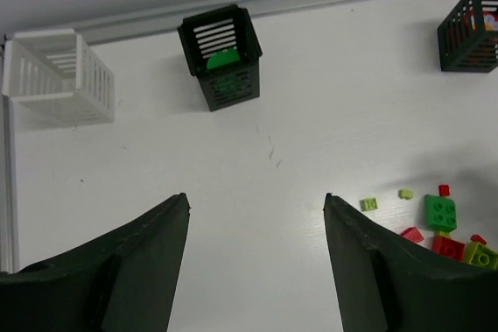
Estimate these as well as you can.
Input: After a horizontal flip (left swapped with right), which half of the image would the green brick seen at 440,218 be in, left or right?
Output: left
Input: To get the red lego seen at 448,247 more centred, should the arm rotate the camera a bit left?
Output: no
